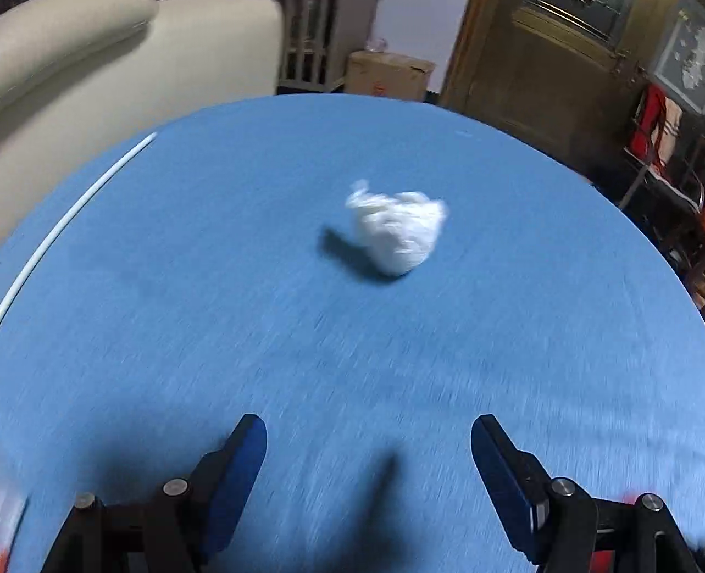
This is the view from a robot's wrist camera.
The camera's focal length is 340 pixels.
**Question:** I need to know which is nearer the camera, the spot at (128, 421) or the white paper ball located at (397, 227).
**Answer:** The spot at (128, 421).

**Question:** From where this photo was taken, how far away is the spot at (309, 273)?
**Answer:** 21.3cm.

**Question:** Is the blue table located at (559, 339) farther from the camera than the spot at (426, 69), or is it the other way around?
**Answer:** The spot at (426, 69).

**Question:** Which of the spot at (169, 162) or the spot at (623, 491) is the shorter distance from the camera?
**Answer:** The spot at (623, 491).

